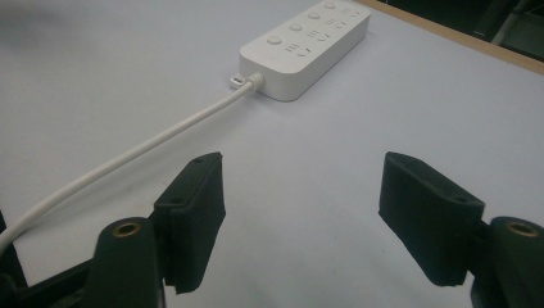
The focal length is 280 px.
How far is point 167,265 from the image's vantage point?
0.071 m

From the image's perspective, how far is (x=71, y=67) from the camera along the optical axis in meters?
0.285

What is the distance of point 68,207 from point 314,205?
6.35 inches

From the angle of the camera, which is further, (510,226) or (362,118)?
(362,118)

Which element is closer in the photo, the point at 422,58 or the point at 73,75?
the point at 73,75

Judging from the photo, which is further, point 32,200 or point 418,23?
point 418,23

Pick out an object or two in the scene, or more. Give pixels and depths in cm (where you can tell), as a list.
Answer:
- power strip [307, 45]: 28.3 cm
- cable [128, 157]

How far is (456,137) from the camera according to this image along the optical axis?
0.831ft

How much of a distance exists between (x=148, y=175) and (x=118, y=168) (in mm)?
23

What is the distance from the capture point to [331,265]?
0.544 feet

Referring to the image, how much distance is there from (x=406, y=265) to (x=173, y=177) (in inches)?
6.44

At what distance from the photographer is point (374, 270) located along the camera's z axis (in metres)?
0.166

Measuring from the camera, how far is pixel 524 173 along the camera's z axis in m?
0.229

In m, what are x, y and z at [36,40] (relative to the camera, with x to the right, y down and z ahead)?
(-0.267, -0.129, 0.314)

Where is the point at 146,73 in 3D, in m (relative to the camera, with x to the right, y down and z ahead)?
(-0.129, -0.082, 0.286)

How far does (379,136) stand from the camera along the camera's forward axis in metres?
0.246

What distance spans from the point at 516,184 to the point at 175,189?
0.868ft

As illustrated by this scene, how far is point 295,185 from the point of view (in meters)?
0.204
